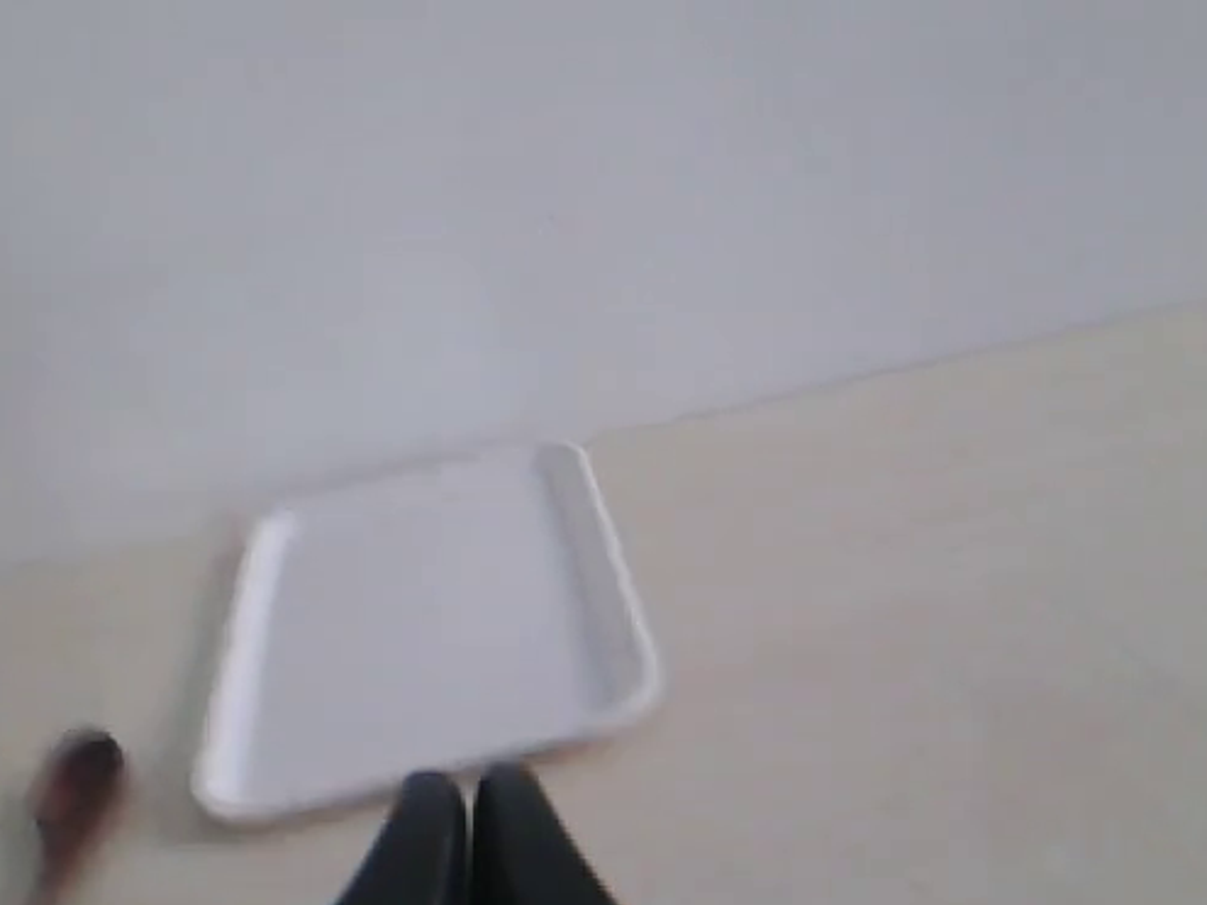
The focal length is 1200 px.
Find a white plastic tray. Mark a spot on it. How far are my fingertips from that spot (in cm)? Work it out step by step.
Where the fingertips would meet: at (469, 853), depth: about 12.0 cm
White plastic tray: at (440, 615), depth: about 56.8 cm
Ahead = object depth - fingertip depth = 56.8 - 12.0 = 44.8 cm
Right of the fingertips: about -1.6 cm
Down from the fingertips: about 0.7 cm
Total distance = sqrt(ahead^2 + right^2 + down^2) = sqrt(44.8^2 + (-1.6)^2 + 0.7^2) = 44.8 cm
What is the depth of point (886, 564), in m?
0.52
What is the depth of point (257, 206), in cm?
62.5
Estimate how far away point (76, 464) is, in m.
0.70
